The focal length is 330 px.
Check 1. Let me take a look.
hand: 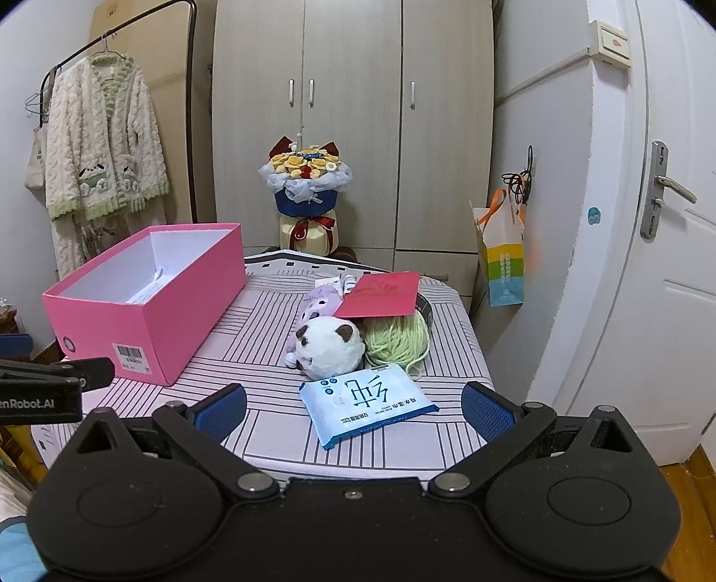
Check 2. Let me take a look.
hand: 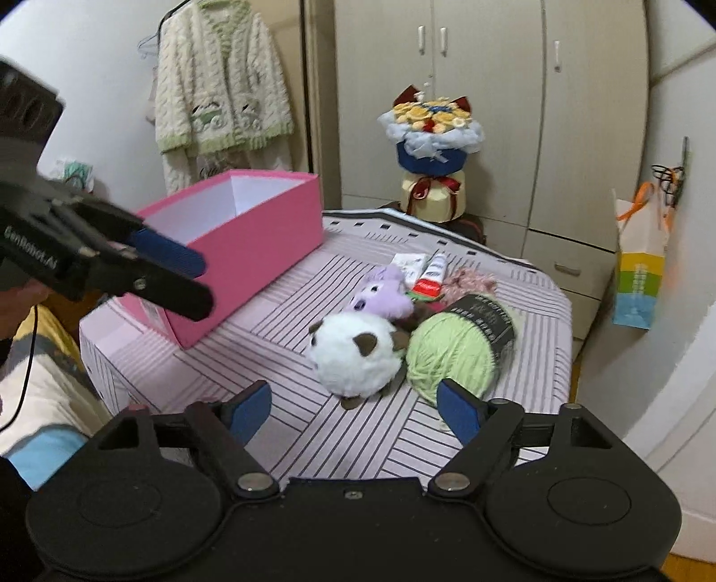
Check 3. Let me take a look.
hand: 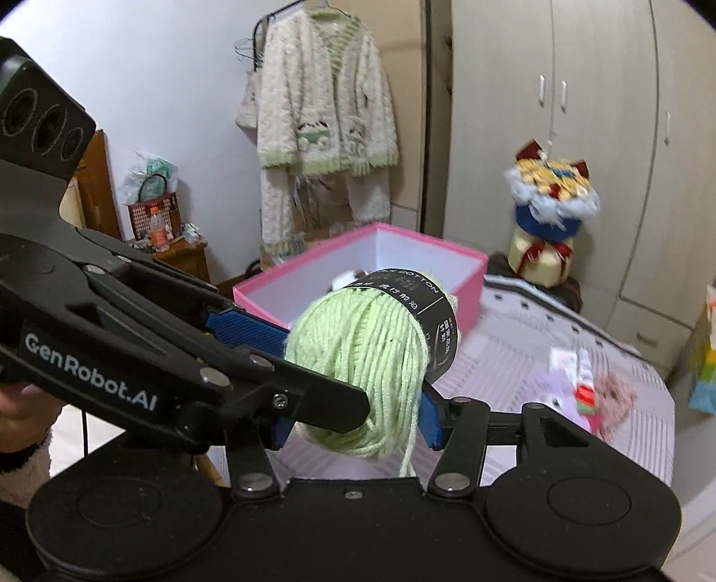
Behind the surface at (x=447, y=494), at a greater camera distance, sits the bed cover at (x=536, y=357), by 391 millimetres.
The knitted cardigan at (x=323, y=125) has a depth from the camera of 1031 millimetres.
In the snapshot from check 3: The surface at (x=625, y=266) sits 824 millimetres from the camera.
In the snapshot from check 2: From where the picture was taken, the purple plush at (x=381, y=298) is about 327 millimetres away.
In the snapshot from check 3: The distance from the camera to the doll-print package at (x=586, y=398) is 337 millimetres.
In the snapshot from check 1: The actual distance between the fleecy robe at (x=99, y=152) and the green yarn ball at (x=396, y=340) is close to 1227 millimetres.
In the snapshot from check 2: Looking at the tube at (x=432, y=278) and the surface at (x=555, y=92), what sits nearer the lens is the tube at (x=432, y=278).
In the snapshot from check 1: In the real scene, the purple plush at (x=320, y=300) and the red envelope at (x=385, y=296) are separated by 88 millimetres, point to point.
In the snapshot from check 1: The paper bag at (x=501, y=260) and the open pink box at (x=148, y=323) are 804 millimetres apart.
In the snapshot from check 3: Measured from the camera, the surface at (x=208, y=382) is 65 millimetres away.
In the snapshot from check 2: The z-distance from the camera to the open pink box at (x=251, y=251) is 390 millimetres.
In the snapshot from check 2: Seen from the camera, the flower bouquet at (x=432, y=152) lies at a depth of 771 millimetres.
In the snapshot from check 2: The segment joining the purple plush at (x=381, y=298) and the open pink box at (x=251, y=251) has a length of 175 millimetres.
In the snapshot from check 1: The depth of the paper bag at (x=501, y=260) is 811 millimetres.
